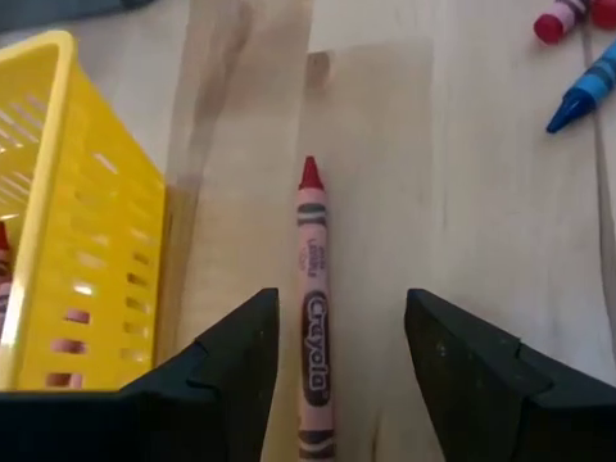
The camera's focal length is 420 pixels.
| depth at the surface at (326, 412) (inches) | 4.1 |
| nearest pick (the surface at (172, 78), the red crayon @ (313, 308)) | red crayon @ (313, 308) |
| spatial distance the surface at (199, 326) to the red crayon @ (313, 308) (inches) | 1.5 |
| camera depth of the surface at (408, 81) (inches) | 5.3 |
